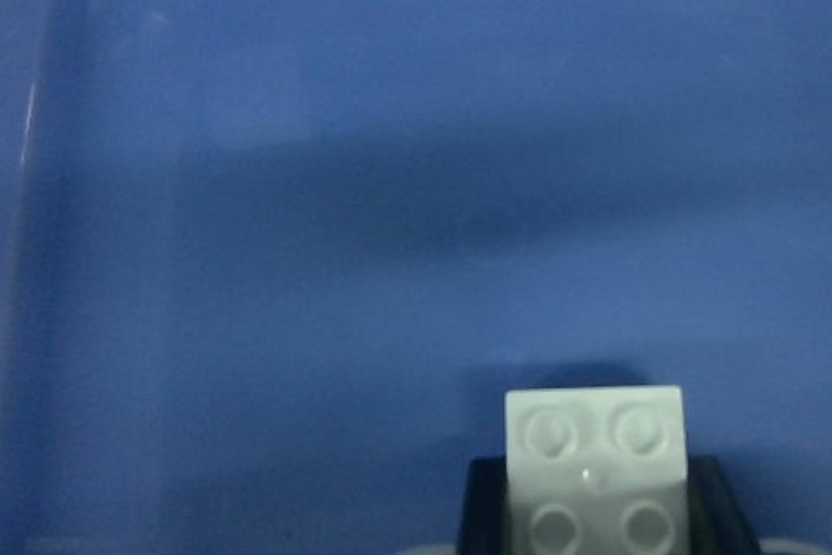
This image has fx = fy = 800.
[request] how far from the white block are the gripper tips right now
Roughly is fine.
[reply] 1 inch
